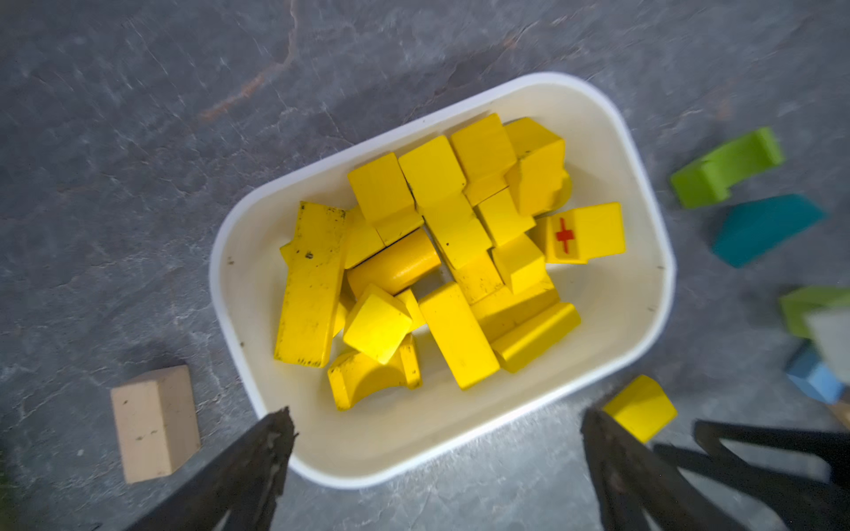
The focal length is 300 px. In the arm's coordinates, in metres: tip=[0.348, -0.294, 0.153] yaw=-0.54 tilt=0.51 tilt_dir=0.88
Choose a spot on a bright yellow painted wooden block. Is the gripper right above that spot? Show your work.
Bright yellow painted wooden block: at (314, 279)
Going straight down, the gripper lands at: (416, 347)
Error right in the picture ≈ -0.061 m
Error up in the picture ≈ 0.044 m
Picture right, in the arm's axes = (cos(yaw), sin(yaw)) = (cos(-0.54), sin(-0.54)) = (0.858, -0.514)
Picture up, in the arm's axes = (-sin(yaw), cos(yaw)) = (0.514, 0.858)
Move = error right × picture right + error up × picture up = -0.061 × (0.858, -0.514) + 0.044 × (0.514, 0.858) = (-0.030, 0.069) m
New position = tip + move = (0.348, -0.294) + (-0.030, 0.069) = (0.318, -0.225) m
Distance to move = √((-0.030)² + 0.069²) = 0.075 m
Lined up (within 0.02 m)? 0.075 ≥ 0.02, so no
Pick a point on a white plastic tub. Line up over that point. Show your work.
White plastic tub: at (355, 447)
Going straight down, the gripper lands at: (416, 347)
Error right in the picture ≈ -0.037 m
Error up in the picture ≈ -0.051 m
Picture right, in the arm's axes = (cos(yaw), sin(yaw)) = (cos(-0.54), sin(-0.54)) = (0.858, -0.514)
Picture up, in the arm's axes = (-sin(yaw), cos(yaw)) = (0.514, 0.858)
Move = error right × picture right + error up × picture up = -0.037 × (0.858, -0.514) + (-0.051) × (0.514, 0.858) = (-0.058, -0.025) m
New position = tip + move = (0.348, -0.294) + (-0.058, -0.025) = (0.290, -0.319) m
Distance to move = √((-0.058)² + (-0.025)²) = 0.063 m
Lined up to begin with (within 0.02 m)? 0.063 ≥ 0.02, so no
